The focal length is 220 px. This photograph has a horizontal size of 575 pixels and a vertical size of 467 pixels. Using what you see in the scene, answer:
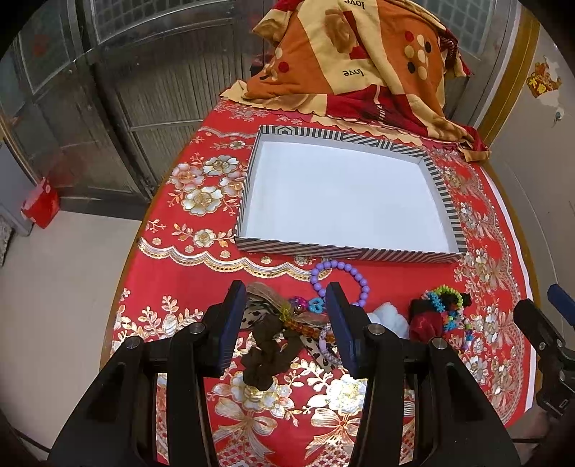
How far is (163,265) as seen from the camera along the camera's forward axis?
257mm

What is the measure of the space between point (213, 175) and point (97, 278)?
1.374 metres

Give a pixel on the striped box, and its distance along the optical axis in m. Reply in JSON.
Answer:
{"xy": [359, 253], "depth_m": 0.250}

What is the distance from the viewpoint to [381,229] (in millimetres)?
299

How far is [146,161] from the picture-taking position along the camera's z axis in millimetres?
1026

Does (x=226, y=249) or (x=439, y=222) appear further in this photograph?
(x=439, y=222)

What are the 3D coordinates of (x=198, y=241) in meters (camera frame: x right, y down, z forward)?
(-0.115, 0.008, 0.279)

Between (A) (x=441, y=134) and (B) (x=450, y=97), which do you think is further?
(B) (x=450, y=97)

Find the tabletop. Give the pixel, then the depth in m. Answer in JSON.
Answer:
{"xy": [173, 277], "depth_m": 0.251}

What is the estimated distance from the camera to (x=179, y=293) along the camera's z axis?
0.793ft

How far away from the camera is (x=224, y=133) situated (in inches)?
15.80

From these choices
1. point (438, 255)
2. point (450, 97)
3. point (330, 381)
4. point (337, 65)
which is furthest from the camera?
point (450, 97)

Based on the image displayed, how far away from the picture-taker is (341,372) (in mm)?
205

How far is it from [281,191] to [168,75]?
30.21 inches

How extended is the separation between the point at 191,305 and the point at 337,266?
0.601ft

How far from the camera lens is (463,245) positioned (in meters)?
0.256

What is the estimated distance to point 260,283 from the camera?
0.236 m

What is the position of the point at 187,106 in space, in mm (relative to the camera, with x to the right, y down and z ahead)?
(-402, -532, 745)

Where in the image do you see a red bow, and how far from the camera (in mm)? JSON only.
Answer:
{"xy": [424, 323], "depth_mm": 180}

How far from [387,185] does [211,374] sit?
36.9 cm
